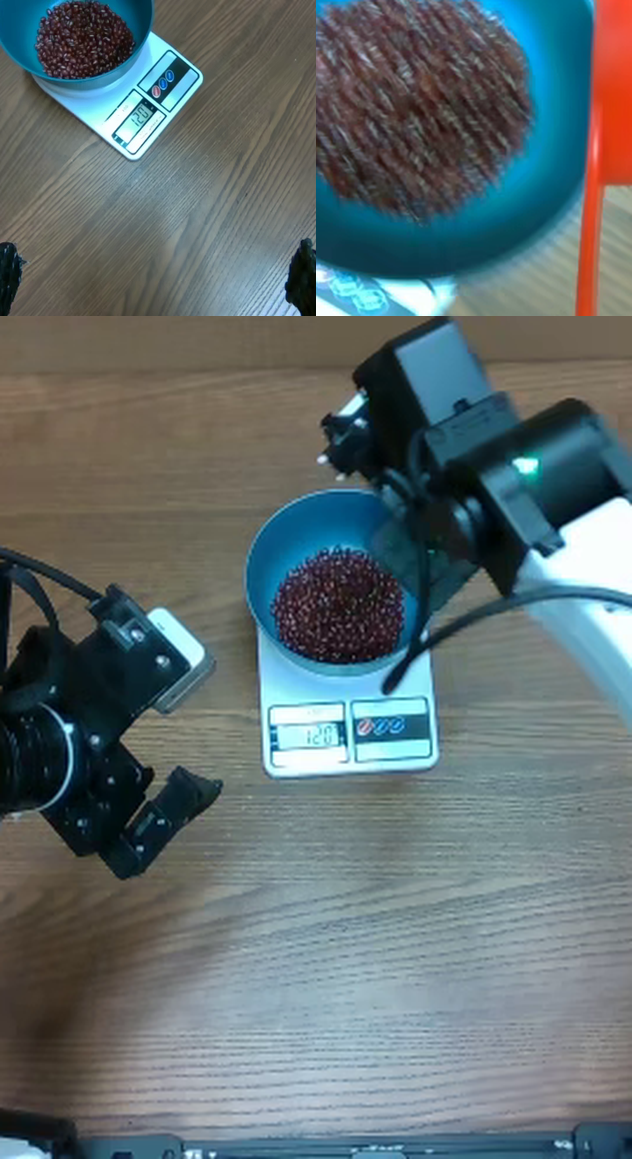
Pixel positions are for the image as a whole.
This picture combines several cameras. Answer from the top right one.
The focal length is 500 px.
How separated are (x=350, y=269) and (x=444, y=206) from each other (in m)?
0.07

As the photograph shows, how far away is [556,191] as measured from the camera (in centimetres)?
24.2

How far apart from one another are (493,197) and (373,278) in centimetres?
8.1

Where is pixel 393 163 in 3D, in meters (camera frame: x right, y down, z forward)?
(-0.037, 0.003, 0.262)

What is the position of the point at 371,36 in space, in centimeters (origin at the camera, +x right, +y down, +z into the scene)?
(-4.7, -5.9, 26.3)

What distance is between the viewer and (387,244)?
249mm

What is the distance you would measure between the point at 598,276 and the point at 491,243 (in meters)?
0.12

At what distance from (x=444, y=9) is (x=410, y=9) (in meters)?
0.02

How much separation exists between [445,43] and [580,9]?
0.07 metres

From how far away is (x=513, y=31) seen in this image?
27.4cm

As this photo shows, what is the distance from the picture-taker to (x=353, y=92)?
10.19 inches

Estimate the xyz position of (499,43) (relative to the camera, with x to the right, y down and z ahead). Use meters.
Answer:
(0.015, -0.061, 0.273)

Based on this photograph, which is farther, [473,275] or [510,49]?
[510,49]

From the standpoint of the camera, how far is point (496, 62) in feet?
0.89

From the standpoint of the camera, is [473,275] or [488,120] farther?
[488,120]

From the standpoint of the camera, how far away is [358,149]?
260 mm

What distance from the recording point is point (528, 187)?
0.27 m

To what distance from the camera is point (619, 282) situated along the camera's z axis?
0.32m

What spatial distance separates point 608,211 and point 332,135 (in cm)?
17.3

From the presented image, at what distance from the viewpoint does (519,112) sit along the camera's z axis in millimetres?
274
